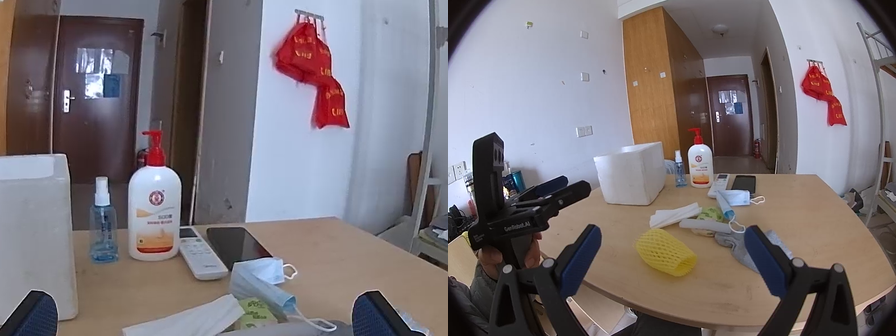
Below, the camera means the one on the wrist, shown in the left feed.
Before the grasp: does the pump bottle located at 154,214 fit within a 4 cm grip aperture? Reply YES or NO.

NO

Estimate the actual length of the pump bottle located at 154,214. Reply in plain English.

About 19.7 cm.

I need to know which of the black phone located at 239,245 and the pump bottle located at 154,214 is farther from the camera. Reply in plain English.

It would be the black phone.

